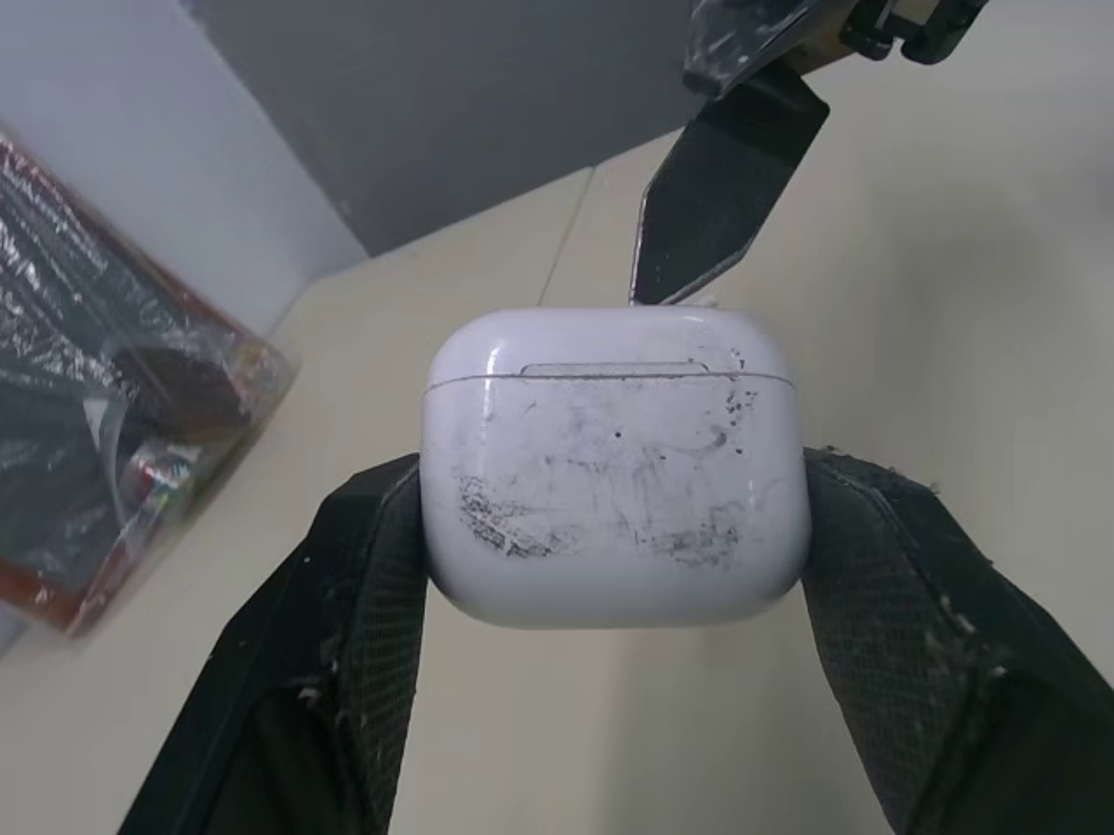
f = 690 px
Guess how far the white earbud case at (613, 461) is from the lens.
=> Roughly 8.5 centimetres.
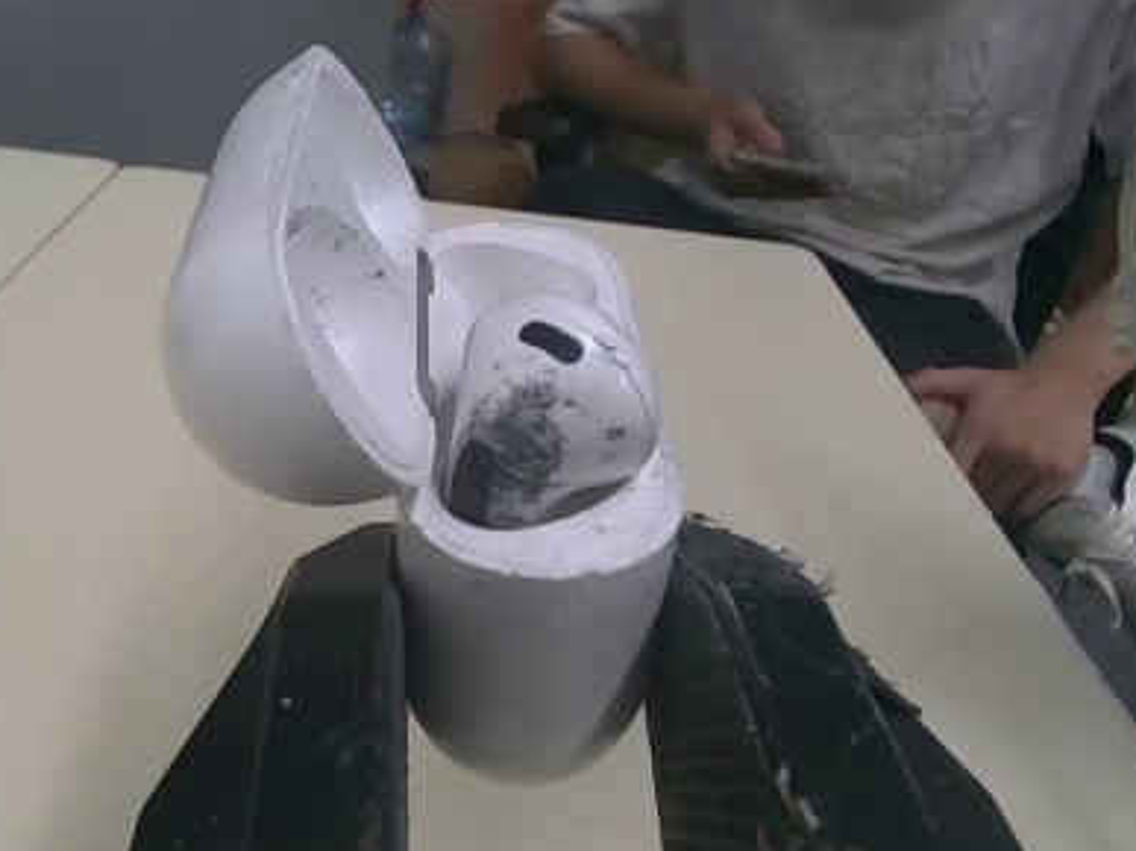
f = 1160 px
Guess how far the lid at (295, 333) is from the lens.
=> Roughly 7.2 centimetres.
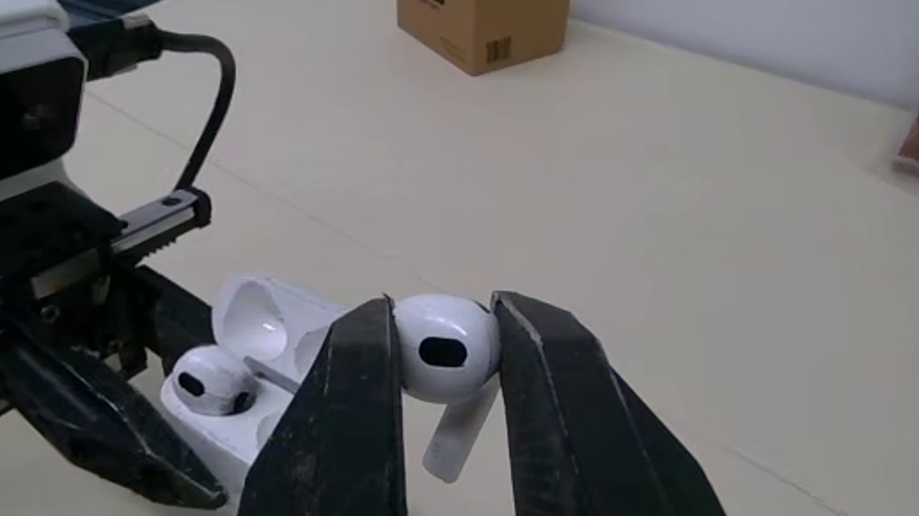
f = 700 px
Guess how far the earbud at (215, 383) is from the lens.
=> Roughly 13.9 centimetres.
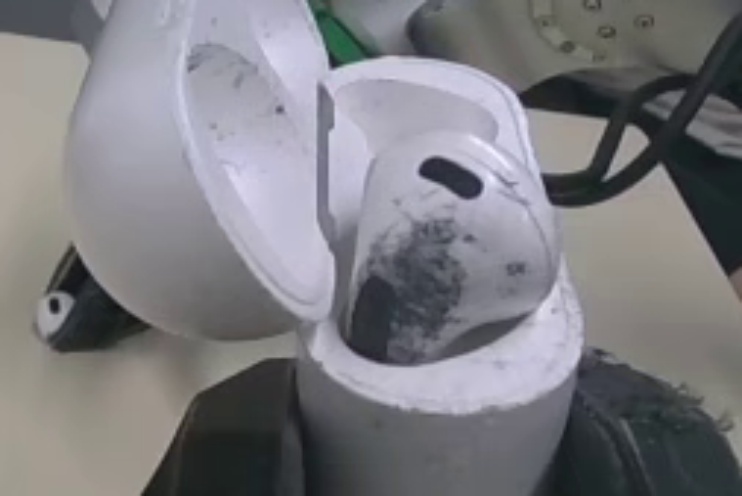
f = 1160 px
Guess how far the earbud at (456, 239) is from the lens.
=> Roughly 7.7 centimetres.
